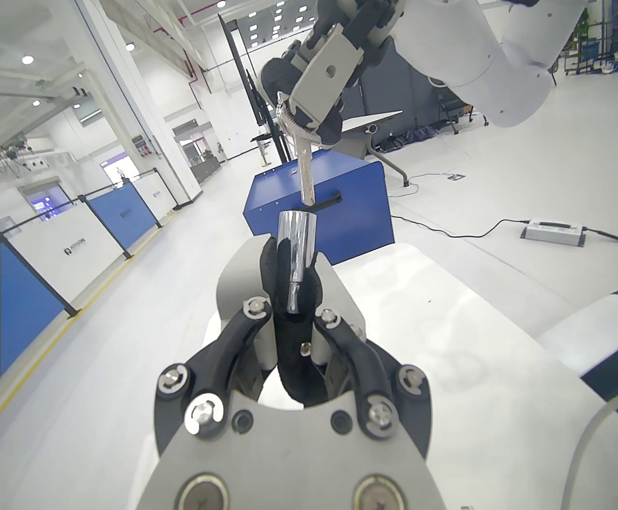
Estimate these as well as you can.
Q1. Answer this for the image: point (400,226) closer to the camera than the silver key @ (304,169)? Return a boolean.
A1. False

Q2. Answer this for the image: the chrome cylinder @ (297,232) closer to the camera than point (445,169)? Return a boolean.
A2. True

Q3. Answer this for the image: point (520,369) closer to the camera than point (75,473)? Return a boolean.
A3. True

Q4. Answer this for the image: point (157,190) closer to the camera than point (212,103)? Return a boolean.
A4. True

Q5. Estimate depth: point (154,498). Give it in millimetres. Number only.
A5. 45

